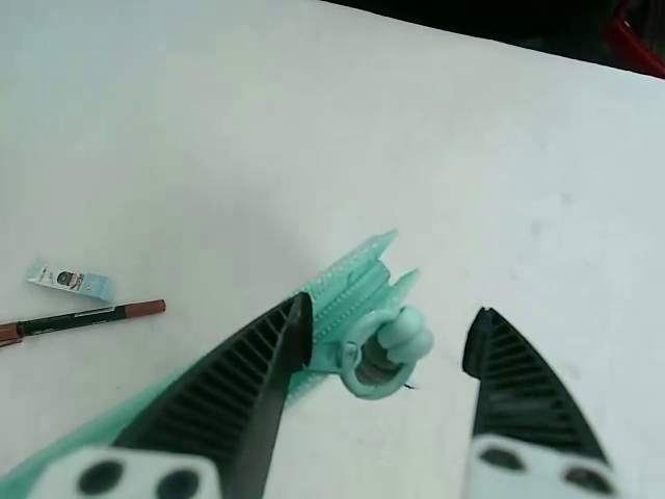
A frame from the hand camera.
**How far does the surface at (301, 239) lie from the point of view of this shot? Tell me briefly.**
The surface at (301, 239) sits 12.4 inches from the camera.

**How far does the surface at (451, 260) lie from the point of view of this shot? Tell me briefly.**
The surface at (451, 260) sits 12.2 inches from the camera.

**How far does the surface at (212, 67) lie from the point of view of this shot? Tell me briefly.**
The surface at (212, 67) sits 13.2 inches from the camera.

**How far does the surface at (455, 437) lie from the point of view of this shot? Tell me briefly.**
The surface at (455, 437) sits 11.6 inches from the camera.

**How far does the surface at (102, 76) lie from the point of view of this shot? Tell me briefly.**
The surface at (102, 76) sits 13.2 inches from the camera.

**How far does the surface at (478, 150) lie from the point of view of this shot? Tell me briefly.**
The surface at (478, 150) sits 12.6 inches from the camera.

